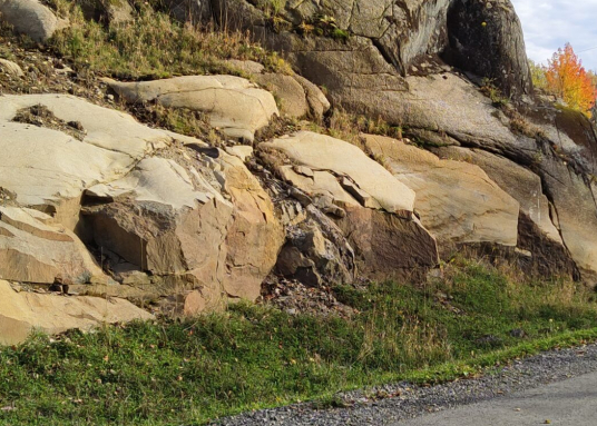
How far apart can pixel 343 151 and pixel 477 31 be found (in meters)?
5.84

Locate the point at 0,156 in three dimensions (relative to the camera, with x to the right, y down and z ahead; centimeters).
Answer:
(-351, -67, 947)

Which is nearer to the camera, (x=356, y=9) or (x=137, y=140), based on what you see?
(x=137, y=140)

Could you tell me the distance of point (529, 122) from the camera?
15.9 meters

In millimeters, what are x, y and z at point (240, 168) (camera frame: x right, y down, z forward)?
(-821, -630, 11126)

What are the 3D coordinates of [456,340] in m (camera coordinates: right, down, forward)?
(2.18, 1.77, 10.50)

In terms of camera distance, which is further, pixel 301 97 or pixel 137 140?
pixel 301 97

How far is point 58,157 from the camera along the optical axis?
31.9ft

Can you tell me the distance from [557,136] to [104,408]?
1182 centimetres

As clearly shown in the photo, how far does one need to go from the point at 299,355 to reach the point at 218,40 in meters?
7.36

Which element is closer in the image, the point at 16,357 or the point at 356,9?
the point at 16,357

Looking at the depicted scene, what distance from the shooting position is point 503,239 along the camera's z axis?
43.8ft

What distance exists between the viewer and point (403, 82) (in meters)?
15.2

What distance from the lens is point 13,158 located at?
9501 millimetres

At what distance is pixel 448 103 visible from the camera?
50.3ft

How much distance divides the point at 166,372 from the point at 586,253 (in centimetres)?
945

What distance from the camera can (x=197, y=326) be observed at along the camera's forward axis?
9.05 m

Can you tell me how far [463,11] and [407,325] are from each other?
8.96 m

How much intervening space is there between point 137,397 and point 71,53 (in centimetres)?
750

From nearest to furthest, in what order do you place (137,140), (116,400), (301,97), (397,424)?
(397,424) → (116,400) → (137,140) → (301,97)

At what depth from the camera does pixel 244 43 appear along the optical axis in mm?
14738

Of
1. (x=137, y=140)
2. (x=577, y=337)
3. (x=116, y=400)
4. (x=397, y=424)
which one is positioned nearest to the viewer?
(x=397, y=424)

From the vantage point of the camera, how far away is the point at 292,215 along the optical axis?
11128 millimetres
